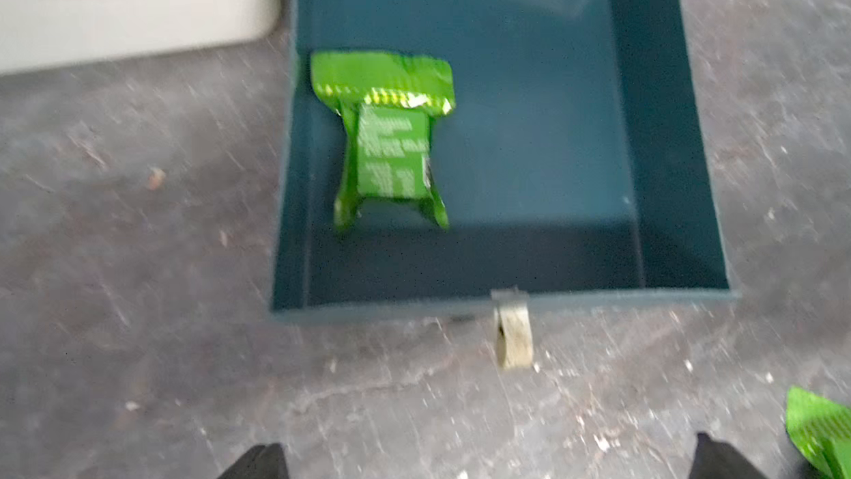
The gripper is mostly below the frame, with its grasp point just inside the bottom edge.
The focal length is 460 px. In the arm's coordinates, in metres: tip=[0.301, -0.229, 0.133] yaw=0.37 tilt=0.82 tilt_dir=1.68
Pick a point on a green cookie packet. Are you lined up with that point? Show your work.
Green cookie packet: pixel (845, 443)
Where the gripper would land, going straight down: (409, 422)
Error right in the picture ≈ 0.226 m
Error up in the picture ≈ -0.014 m
Picture right, in the arm's axes = (cos(yaw), sin(yaw)) = (cos(0.37), sin(0.37)) = (0.932, 0.362)
Picture up, in the arm's axes = (-sin(yaw), cos(yaw)) = (-0.362, 0.932)
Move = error right × picture right + error up × picture up = 0.226 × (0.932, 0.362) + (-0.014) × (-0.362, 0.932) = (0.216, 0.069) m
Target = tip + move = (0.301, -0.229) + (0.216, 0.069) = (0.517, -0.160) m
Distance to move = √(0.216² + 0.069²) = 0.227 m
Lined up (within 0.02 m)? 0.227 ≥ 0.02, so no
